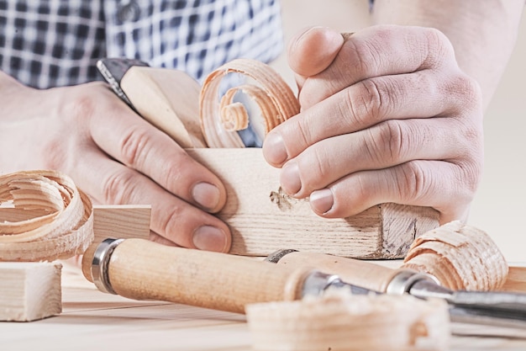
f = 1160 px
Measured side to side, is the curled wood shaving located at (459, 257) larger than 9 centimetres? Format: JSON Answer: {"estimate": false}
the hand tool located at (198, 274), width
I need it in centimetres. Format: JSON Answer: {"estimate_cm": 2.7}
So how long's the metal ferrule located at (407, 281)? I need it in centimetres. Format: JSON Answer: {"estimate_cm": 2.3}
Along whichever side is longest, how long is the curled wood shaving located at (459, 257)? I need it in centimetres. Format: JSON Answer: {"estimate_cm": 5.6}
